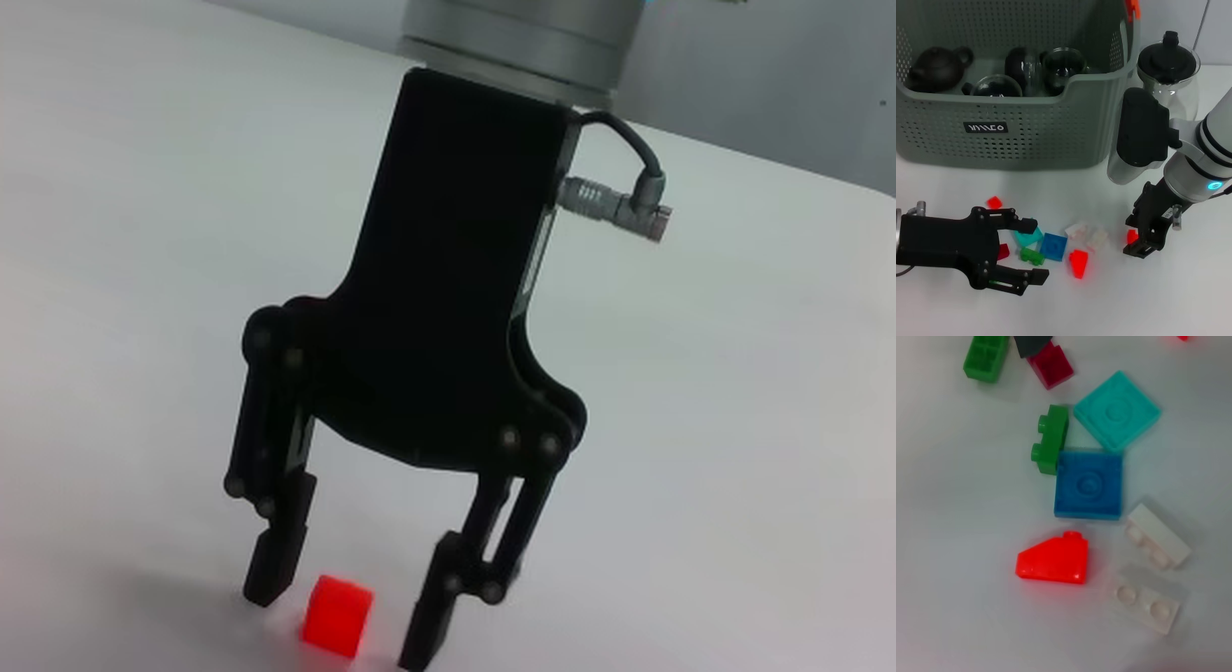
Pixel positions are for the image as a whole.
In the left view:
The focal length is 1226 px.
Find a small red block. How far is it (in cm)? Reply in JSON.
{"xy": [336, 618], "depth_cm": 31.9}
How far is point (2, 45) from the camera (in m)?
0.664
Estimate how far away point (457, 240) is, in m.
0.264
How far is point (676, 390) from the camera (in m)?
0.476
